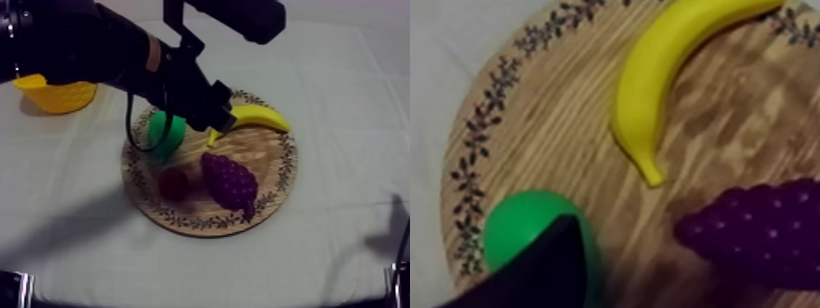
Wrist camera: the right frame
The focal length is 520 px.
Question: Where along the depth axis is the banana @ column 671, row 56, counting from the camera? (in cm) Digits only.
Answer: 32.7

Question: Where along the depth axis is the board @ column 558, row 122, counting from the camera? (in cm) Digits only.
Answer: 36.4

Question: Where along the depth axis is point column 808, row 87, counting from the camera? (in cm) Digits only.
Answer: 33.5

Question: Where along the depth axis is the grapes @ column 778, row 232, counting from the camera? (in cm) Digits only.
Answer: 28.2

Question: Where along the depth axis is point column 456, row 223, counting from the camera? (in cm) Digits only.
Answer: 35.7

